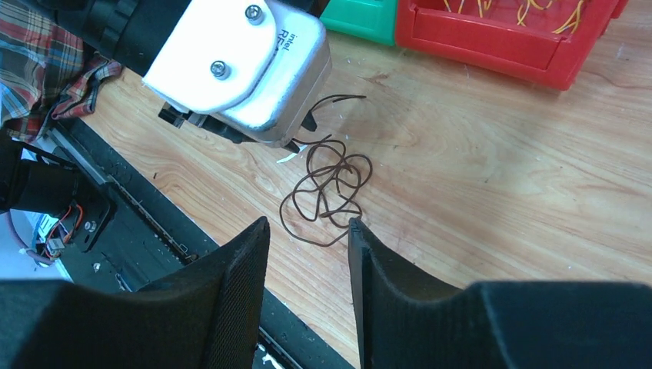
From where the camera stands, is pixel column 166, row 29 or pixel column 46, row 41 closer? Pixel column 166, row 29.
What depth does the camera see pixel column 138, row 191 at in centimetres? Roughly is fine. 40 cm.
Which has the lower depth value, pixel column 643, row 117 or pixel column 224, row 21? Pixel column 224, row 21.
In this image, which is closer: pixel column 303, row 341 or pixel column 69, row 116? Pixel column 303, row 341.
